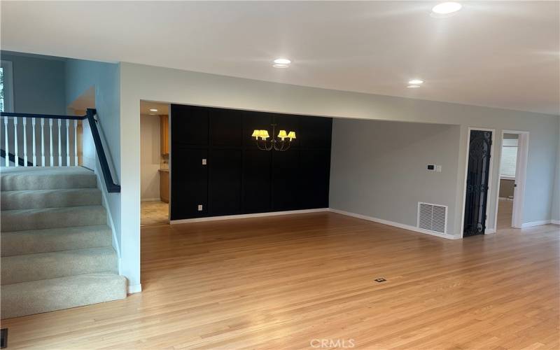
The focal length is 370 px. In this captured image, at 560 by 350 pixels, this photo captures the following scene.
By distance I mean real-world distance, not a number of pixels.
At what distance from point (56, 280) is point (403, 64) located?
3895 millimetres

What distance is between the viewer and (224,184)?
7859 mm

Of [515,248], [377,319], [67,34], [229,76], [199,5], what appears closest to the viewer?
[199,5]

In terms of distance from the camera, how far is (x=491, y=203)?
7219 mm

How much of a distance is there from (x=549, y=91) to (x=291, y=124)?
504 cm

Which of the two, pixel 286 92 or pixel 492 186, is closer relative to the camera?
pixel 286 92

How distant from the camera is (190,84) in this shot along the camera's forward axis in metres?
3.99

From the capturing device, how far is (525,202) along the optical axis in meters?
7.92

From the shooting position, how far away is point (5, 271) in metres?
3.39

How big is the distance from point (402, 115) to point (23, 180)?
17.4 feet

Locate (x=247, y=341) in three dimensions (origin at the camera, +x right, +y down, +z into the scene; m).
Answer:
(-0.26, 1.35, 2.98)

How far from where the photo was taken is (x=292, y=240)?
630 cm

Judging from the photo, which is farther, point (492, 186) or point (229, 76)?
point (492, 186)

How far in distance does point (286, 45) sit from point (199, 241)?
13.1 ft

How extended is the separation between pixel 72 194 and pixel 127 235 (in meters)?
1.25

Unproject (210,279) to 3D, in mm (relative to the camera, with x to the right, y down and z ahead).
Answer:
(-825, 1239, 4336)

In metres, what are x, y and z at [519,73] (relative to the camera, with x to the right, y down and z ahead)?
(2.42, -1.03, 3.71)

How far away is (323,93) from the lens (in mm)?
4910

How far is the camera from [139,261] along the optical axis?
12.8 feet

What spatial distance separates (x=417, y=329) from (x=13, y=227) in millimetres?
4220

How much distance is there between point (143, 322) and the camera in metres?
3.22

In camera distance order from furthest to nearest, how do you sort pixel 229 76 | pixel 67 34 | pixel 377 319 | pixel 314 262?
1. pixel 314 262
2. pixel 229 76
3. pixel 377 319
4. pixel 67 34
